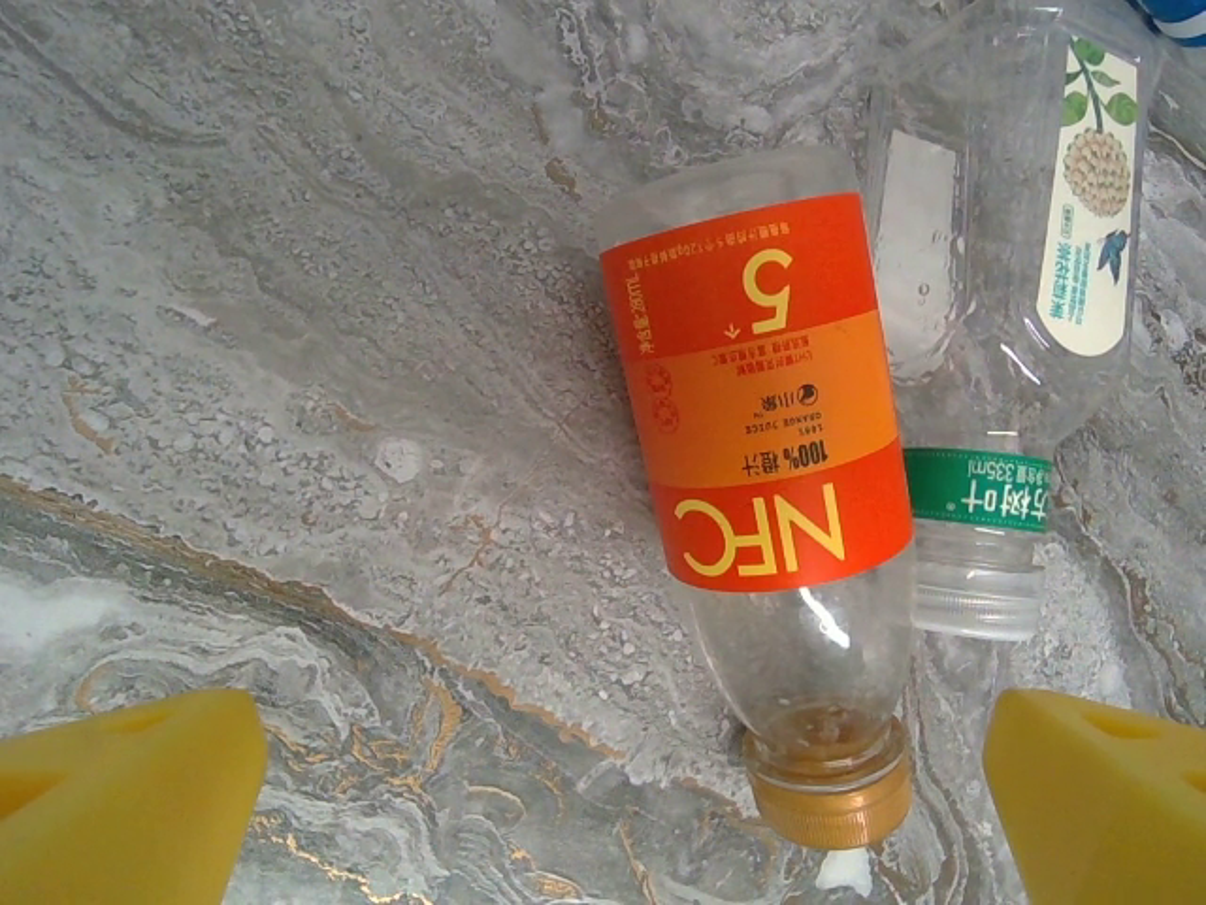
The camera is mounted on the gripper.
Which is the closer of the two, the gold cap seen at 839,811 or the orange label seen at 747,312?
The orange label.
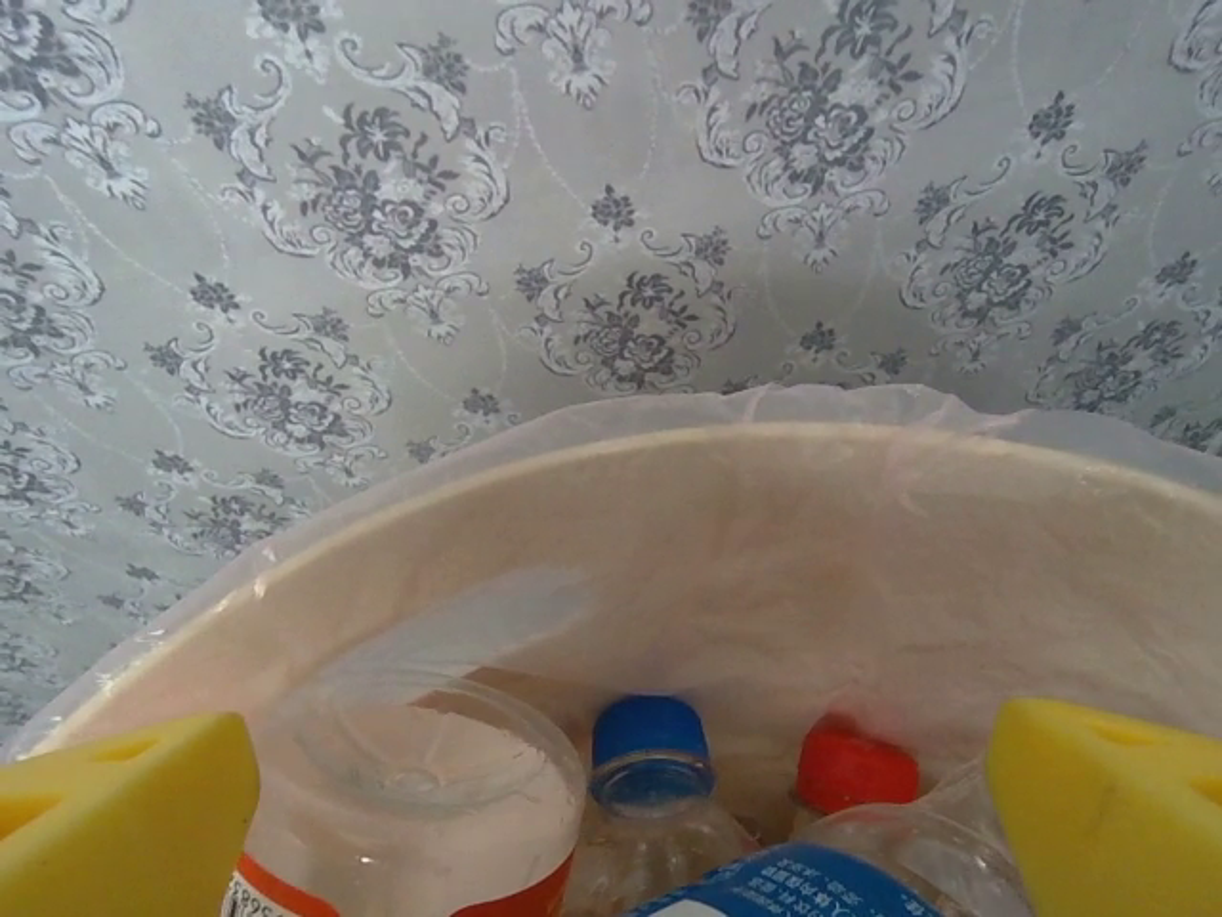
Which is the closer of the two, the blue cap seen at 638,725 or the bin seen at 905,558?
The bin.
